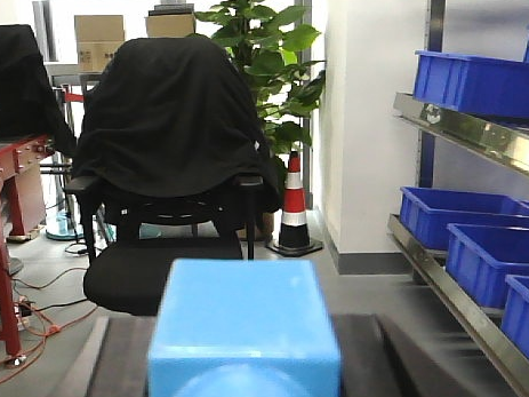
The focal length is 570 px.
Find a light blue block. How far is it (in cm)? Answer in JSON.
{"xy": [245, 348], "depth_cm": 8.2}
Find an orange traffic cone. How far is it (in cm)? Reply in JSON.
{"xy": [295, 211], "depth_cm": 280.2}
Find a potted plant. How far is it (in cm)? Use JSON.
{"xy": [262, 28], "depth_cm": 274.4}
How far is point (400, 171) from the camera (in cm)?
236.9
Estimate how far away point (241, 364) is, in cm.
8.1
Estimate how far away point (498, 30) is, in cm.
217.8
